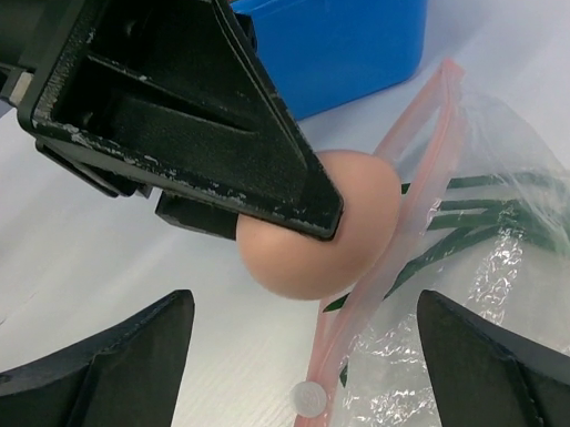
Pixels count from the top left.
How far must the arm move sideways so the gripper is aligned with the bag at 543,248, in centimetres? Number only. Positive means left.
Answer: -14.7
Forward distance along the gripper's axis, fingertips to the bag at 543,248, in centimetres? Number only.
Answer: 8.8
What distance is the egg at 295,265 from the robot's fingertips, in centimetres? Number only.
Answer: 2.4
